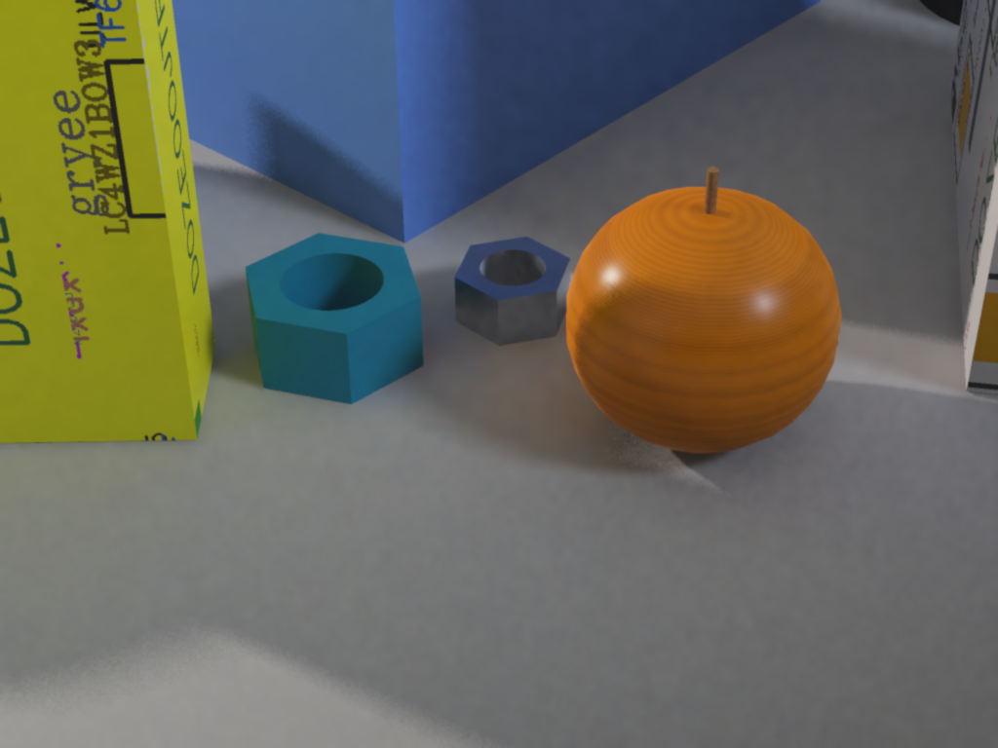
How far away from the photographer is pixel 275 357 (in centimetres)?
40.9

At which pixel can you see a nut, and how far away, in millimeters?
(512,290), 424 millimeters

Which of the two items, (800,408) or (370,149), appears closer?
(800,408)

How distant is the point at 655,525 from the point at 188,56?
209 mm

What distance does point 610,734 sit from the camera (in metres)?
0.329

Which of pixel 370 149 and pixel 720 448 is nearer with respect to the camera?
pixel 720 448

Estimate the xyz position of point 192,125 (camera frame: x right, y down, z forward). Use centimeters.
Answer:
(-8.9, -7.2, 51.0)

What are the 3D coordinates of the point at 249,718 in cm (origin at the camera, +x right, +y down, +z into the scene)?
(-4.7, 6.5, 33.3)

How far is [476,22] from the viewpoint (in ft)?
1.489

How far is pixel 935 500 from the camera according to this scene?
38.2cm

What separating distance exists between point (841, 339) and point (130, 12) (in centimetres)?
19.1

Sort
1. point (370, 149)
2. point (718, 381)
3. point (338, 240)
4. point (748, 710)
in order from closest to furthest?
point (748, 710) → point (718, 381) → point (338, 240) → point (370, 149)

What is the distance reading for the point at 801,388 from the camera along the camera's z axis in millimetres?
372

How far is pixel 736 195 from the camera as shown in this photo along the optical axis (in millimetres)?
381

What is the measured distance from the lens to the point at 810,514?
379 millimetres

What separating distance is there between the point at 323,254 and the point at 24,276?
79mm

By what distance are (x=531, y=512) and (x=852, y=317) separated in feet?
0.357

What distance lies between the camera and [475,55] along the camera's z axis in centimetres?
45.9
